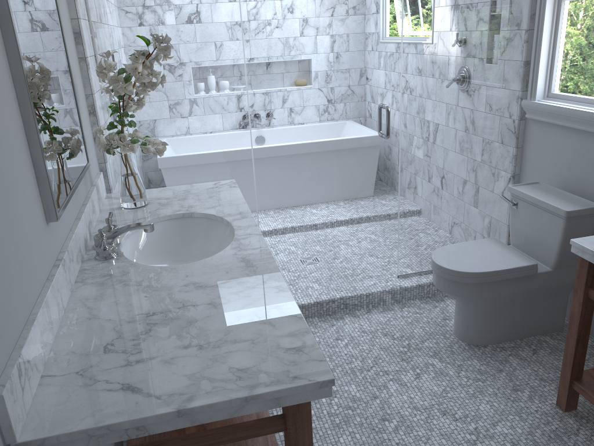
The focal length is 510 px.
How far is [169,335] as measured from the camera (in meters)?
1.27

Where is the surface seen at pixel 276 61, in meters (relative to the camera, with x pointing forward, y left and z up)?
(6.51, 0.25, 2.04)

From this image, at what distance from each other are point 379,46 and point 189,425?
623cm

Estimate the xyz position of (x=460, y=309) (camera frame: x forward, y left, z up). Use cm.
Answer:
(264, -84, -44)

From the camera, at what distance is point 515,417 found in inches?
84.8

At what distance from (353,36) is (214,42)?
181 centimetres

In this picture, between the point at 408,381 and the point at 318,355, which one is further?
the point at 408,381

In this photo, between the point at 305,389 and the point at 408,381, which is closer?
the point at 305,389

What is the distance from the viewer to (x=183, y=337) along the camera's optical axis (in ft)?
4.14

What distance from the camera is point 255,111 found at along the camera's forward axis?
6420mm

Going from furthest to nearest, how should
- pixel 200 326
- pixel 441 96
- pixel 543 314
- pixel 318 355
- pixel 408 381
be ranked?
pixel 441 96 → pixel 543 314 → pixel 408 381 → pixel 200 326 → pixel 318 355

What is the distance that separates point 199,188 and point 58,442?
161 centimetres

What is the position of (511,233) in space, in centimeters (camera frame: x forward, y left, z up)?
(278, -116, -5)

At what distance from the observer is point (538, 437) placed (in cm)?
204

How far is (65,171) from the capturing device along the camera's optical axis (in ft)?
5.35

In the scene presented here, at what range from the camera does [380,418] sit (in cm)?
219

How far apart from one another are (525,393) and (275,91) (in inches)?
196

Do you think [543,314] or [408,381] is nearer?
[408,381]

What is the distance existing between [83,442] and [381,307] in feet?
7.38

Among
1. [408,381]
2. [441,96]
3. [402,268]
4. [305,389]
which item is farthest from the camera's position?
[441,96]

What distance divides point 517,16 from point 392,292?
4.03m

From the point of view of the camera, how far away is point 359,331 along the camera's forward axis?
2.82 meters

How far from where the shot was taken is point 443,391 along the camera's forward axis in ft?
7.64
